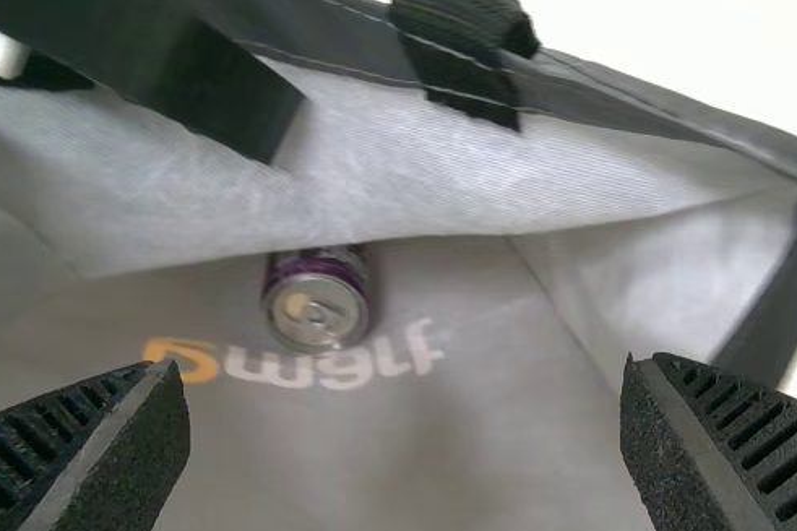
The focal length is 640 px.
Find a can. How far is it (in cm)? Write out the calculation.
Location: (317, 286)
Edge pixels: (262, 299), (369, 299)
Apparent size = 369 - 262 = 107 px
True size ≈ 5.5 cm
Distance from the camera = focal length × true size / apparent size = 640 × 5.5 / 107 = 32.9 cm
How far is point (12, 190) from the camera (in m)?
0.173
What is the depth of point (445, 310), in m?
0.353
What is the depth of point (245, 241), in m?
0.201
